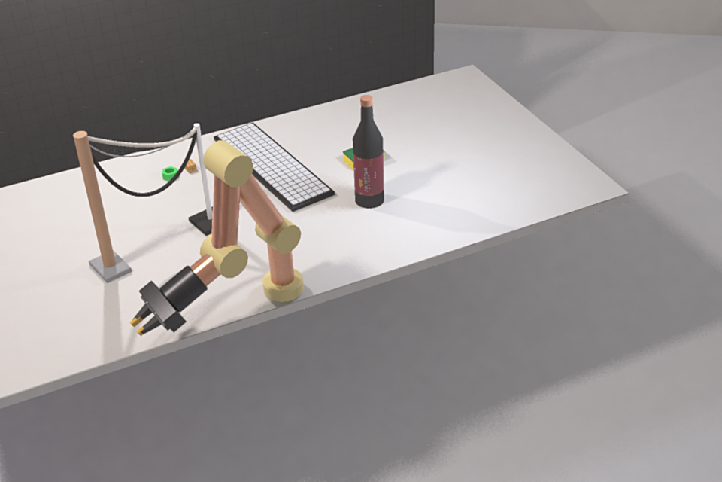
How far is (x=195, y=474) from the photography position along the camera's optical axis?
2.79 meters

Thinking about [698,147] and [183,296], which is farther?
[698,147]

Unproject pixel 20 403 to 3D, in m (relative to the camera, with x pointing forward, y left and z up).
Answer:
(3.022, 0.992, -0.472)

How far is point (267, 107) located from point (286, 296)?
113.1 centimetres

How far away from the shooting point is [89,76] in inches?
118.66

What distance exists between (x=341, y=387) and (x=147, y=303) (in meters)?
0.99

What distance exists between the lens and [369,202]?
264.3cm

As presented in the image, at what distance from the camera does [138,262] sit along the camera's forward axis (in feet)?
8.22

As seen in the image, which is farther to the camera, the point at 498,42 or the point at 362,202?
the point at 498,42

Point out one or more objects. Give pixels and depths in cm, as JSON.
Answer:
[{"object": "keyboard", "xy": [277, 168], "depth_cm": 278.5}]

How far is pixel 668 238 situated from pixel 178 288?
2009 millimetres

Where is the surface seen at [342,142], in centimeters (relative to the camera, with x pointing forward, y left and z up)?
(290.9, 5.2, 27.5)

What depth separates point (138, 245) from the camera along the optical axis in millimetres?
2559

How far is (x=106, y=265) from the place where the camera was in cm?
246.6

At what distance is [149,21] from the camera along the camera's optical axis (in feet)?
9.85

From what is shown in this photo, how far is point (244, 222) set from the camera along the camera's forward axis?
2623mm

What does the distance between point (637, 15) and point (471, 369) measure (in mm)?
2364

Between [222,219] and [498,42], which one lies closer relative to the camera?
[222,219]
